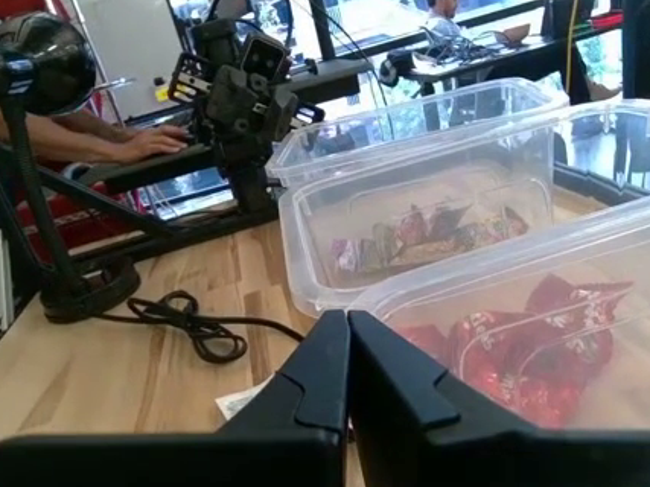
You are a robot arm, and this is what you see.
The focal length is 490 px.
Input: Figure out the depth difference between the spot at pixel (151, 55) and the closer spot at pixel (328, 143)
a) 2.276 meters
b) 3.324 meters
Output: a
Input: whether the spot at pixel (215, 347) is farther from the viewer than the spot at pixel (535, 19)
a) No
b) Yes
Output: a
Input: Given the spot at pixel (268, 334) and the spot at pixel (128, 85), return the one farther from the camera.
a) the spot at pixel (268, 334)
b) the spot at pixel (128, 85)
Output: b
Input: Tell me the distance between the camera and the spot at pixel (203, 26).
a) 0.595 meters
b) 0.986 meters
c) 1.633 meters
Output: a
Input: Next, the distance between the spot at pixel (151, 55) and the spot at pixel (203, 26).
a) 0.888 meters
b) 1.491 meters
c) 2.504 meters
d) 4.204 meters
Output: c
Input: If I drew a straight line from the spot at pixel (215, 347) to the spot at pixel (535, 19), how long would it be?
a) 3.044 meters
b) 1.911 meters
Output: a
